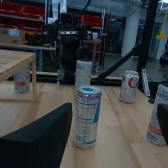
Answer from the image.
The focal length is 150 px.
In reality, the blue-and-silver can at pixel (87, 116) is 51 mm wide.
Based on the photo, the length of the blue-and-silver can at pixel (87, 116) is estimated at 146 mm.
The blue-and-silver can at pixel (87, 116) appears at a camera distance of 317 mm.
